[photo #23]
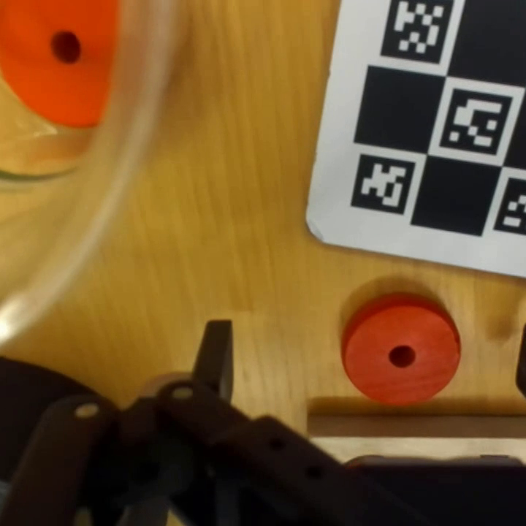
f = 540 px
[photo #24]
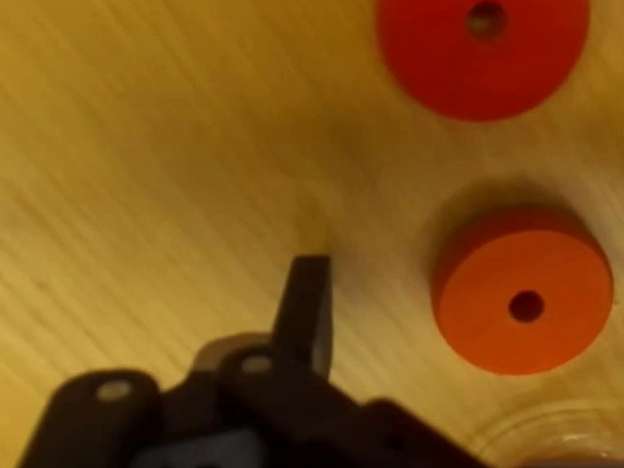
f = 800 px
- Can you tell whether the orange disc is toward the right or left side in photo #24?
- Right.
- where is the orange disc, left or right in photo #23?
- Right.
